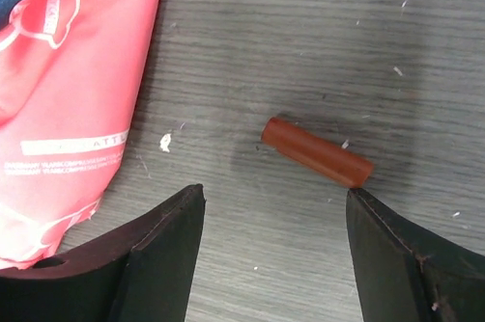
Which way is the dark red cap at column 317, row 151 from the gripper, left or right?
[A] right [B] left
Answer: A
